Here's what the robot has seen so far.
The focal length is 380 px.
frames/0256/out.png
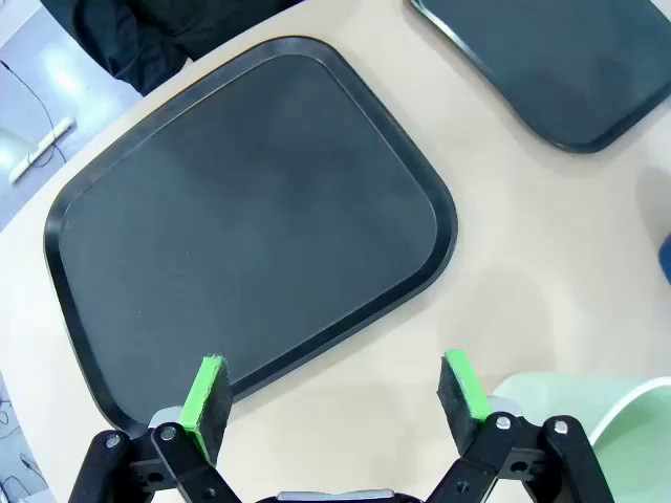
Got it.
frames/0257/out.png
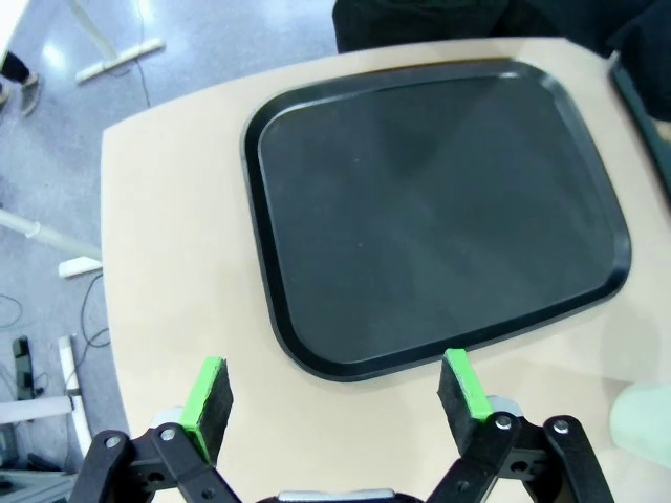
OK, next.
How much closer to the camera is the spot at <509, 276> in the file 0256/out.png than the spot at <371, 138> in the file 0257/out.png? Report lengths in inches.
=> 2.5 inches
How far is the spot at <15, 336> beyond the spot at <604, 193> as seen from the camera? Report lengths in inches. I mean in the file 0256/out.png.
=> 1.7 inches
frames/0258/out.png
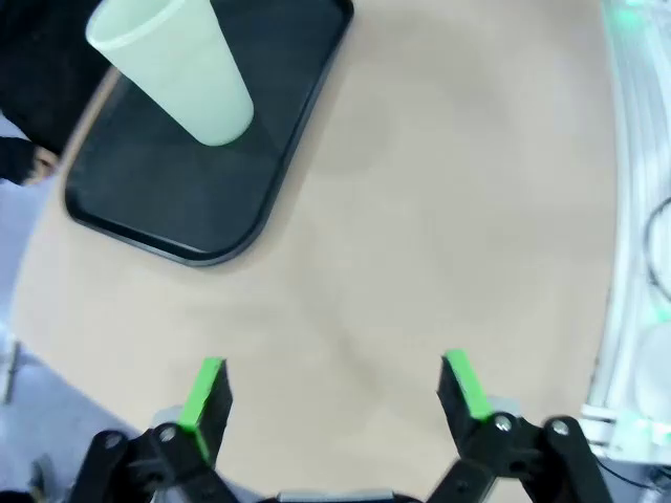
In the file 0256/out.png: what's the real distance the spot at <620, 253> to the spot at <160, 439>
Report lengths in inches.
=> 13.5 inches
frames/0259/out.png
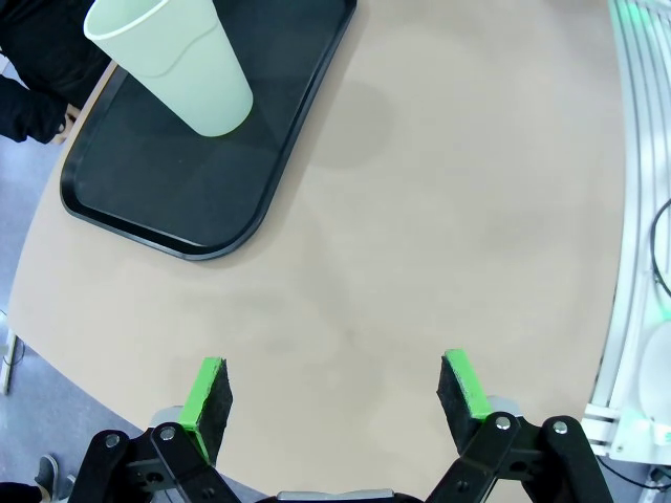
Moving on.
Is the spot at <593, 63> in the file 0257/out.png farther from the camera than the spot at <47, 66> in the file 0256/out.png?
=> No
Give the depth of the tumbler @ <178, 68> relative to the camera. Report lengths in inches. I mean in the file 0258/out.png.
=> 8.9 inches
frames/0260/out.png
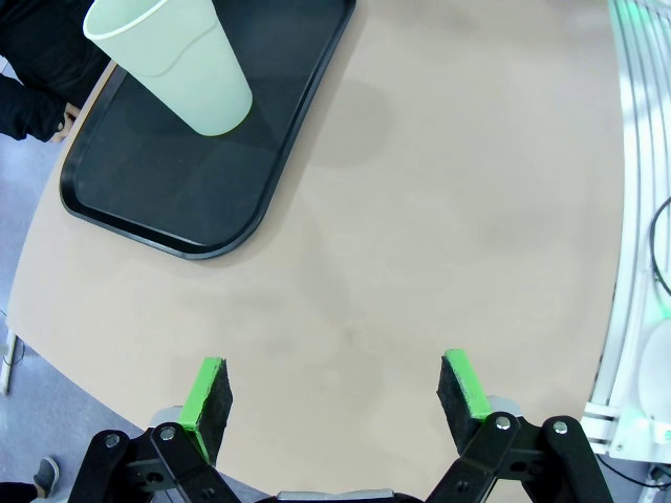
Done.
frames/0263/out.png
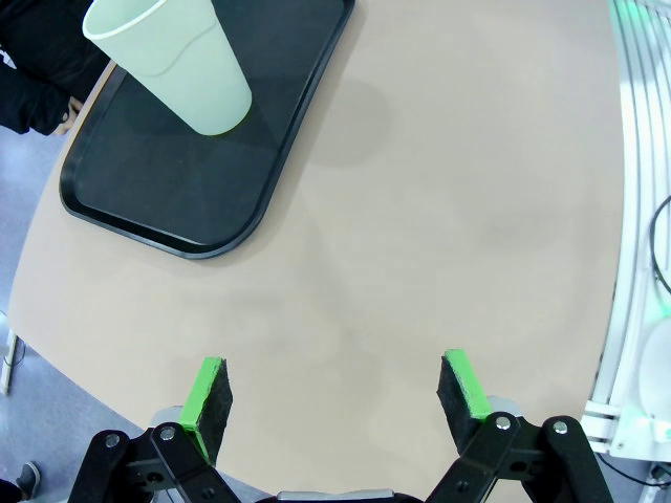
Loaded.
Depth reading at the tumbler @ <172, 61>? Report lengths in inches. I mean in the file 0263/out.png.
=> 8.6 inches
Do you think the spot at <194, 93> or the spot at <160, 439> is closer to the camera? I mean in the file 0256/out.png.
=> The spot at <160, 439>
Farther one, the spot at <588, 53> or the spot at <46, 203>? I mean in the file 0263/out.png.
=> The spot at <46, 203>
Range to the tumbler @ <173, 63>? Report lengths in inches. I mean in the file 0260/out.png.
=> 8.6 inches
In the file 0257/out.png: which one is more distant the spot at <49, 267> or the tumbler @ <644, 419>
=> The spot at <49, 267>
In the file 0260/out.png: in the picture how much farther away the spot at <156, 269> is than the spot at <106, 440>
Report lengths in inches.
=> 9.0 inches
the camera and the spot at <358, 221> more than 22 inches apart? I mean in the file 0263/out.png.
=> No
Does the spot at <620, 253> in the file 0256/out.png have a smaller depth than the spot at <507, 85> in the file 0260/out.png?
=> Yes
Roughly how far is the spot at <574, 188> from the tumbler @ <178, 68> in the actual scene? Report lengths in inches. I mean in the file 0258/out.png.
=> 13.0 inches
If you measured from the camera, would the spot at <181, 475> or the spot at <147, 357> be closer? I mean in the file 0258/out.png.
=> The spot at <181, 475>
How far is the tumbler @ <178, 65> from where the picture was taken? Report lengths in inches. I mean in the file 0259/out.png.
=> 8.8 inches
